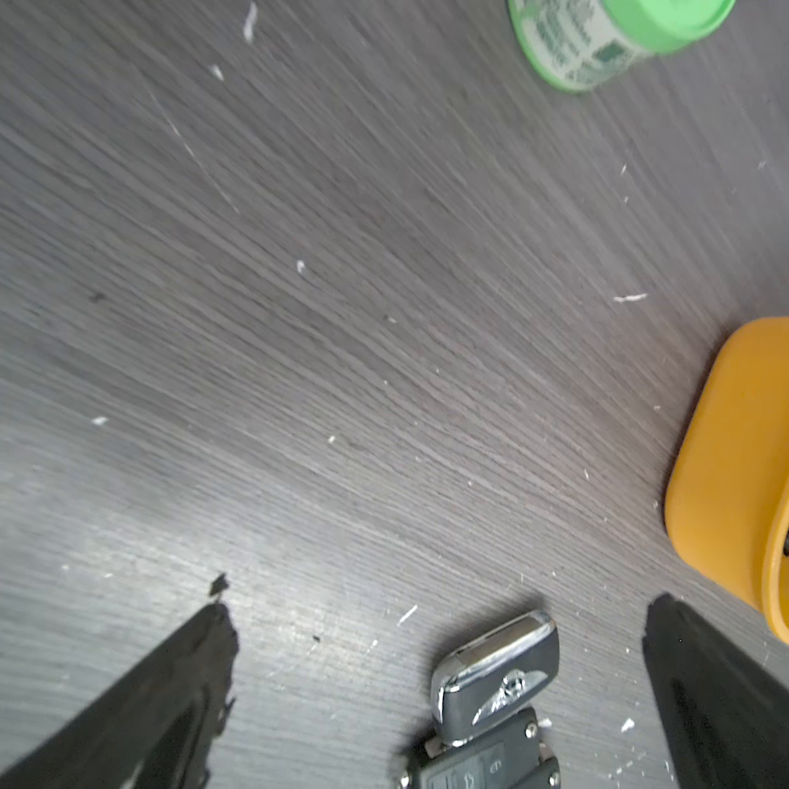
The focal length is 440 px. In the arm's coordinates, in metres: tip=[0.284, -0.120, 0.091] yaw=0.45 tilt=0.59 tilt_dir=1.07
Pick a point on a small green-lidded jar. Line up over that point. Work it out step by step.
Small green-lidded jar: pixel (584, 39)
Going straight down, the gripper lands at: (332, 499)
Offset right in the image ≈ 0.085 m
Offset up in the image ≈ 0.153 m
Image right, in the arm's axes = (cos(yaw), sin(yaw)) = (cos(0.45), sin(0.45)) = (0.900, 0.435)
Image up, in the arm's axes = (-sin(yaw), cos(yaw)) = (-0.435, 0.900)
Move = offset right · image right + offset up · image up = 0.085 · (0.900, 0.435) + 0.153 · (-0.435, 0.900) = (0.010, 0.175) m
Goal = tip + move = (0.284, -0.120) + (0.010, 0.175) = (0.294, 0.055) m
Distance to move = √(0.010² + 0.175²) = 0.175 m
Already lined up (within 0.02 m)? 0.175 ≥ 0.02, so no
